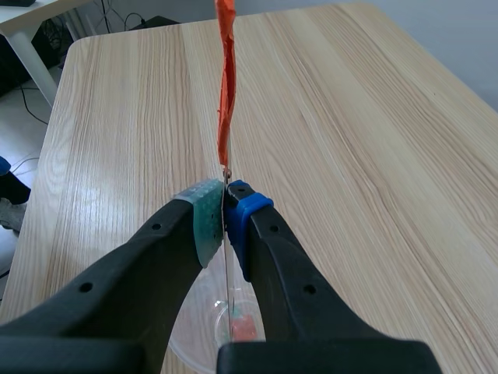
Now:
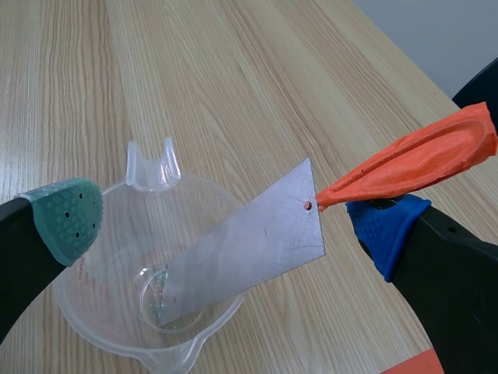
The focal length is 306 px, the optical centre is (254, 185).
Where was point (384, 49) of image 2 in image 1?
[447, 87]
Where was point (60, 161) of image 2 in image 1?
[152, 204]
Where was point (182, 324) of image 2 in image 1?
hidden
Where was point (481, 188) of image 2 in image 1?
out of view
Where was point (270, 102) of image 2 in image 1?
[330, 148]
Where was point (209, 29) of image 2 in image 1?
[274, 79]
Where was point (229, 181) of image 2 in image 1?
[291, 225]
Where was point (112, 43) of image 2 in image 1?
[192, 98]
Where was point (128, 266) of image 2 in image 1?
[205, 299]
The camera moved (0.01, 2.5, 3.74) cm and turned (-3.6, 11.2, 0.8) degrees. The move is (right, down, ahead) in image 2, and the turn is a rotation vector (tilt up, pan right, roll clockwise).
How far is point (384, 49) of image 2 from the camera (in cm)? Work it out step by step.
In image 1: (447, 87)
Lens distortion: small
Corrected for the turn = (447, 87) rotated by (3.6, -11.2, -0.8) degrees = (373, 74)
Parallax in y = 74 - 49 = 25 px
Pixels from centre = 74 - 185 = -111 px
Depth = (focal length * move down - pixels from centre * move ahead) / parallax = (306 * 2.5 - (-111) * 3.74) / 25 = (765 - (-415.14)) / 25 = 1180.14 / 25 = 47.2 cm
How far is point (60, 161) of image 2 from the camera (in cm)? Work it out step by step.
In image 1: (152, 204)
Lens distortion: small
Corrected for the turn = (152, 204) rotated by (3.6, -11.2, -0.8) degrees = (80, 188)
Parallax in y = 188 - 161 = 27 px
Pixels from centre = 188 - 185 = 3 px
Depth = (focal length * move down - pixels from centre * move ahead) / parallax = (306 * 2.5 - 3 * 3.74) / 27 = (765 - 11.22) / 27 = 753.78 / 27 = 27.9 cm
